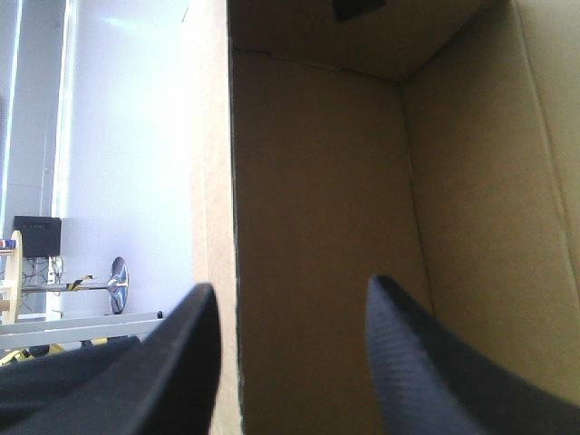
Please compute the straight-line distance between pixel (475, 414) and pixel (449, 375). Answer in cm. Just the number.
1.2
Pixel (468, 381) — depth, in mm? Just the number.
71
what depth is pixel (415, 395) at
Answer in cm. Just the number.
8.1
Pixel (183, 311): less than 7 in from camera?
yes
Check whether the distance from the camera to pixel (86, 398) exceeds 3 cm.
yes
